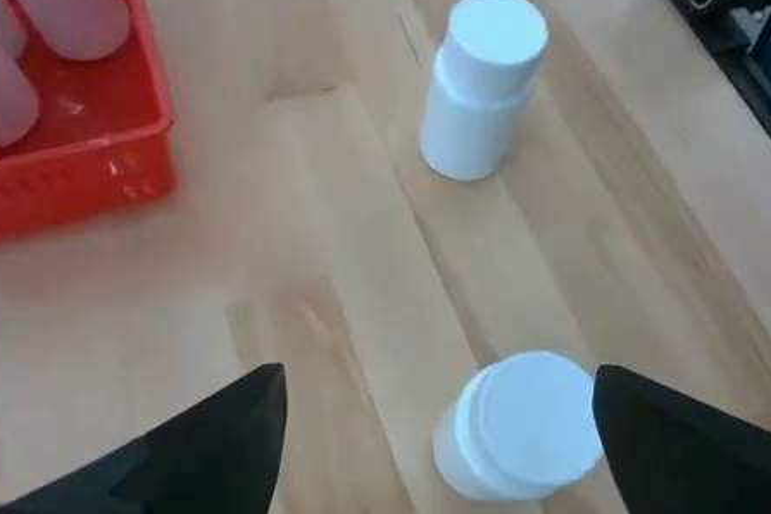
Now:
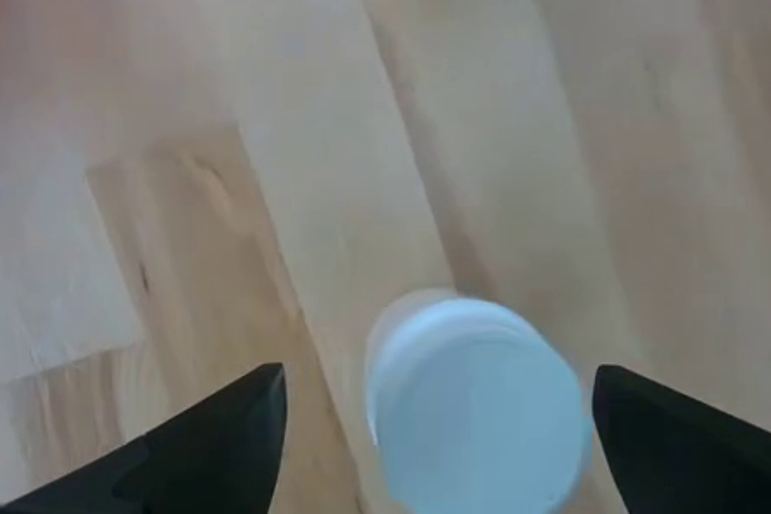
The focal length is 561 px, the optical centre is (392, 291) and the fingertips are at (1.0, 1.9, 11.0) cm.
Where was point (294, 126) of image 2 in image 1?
[365, 276]
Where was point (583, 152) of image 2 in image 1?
[560, 287]
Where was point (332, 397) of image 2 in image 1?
[394, 459]
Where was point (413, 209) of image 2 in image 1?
[449, 327]
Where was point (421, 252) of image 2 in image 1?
[458, 357]
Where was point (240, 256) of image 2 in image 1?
[327, 358]
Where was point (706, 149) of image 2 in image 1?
[639, 281]
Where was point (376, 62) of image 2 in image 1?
[417, 235]
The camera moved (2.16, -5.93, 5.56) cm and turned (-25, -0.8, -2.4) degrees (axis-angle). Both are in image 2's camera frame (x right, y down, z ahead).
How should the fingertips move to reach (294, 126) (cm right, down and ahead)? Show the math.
Match in image 1: (365, 276)
Lens distortion: small
With the camera's turn undone = (365, 276) rotated by (25, 0.8, 2.4) degrees = (377, 10)
Parallax in y = 10 - 126 = -116 px
Pixels from centre = 10 - 291 = -281 px
Depth = (focal length × move down - pixels from centre × move ahead) / parallax = (561 × (-5.93) - (-281) × 5.56) / (-116) = (-3326.73 - (-1562.36)) / (-116) = -1764.37 / (-116) = 15.2 cm
Right of the camera = (x - centre x) × depth / focal length = (294 - 392) × 15.2 / 561 = -2.7 cm
Down from the camera = (y - centre y) × depth / focal length = (126 - 291) × 15.2 / 561 = -4.5 cm
From the fingertips = (right, down, depth) - fingertips = (-2.7, -4.5, 15.2) - (1.0, 1.9, 11.0) = (-3.7, -6.4, 4.2) cm
Between the fingers? no
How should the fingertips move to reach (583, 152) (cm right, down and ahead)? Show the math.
Match in image 1: (560, 287)
Lens distortion: small
With the camera's turn undone = (560, 287) rotated by (25, 0.8, 2.4) degrees = (592, 32)
Parallax in y = 32 - 152 = -120 px
Pixels from centre = 32 - 291 = -259 px
Depth = (focal length × move down - pixels from centre × move ahead) / parallax = (561 × (-5.93) - (-259) × 5.56) / (-120) = (-3326.73 - (-1440.04)) / (-120) = -1886.69 / (-120) = 15.7 cm
Right of the camera = (x - centre x) × depth / focal length = (583 - 392) × 15.7 / 561 = 5.3 cm
Down from the camera = (y - centre y) × depth / focal length = (152 - 291) × 15.7 / 561 = -3.9 cm
From the fingertips = (right, down, depth) - fingertips = (5.3, -3.9, 15.7) - (1.0, 1.9, 11.0) = (4.3, -5.8, 4.7) cm
Between the fingers? no
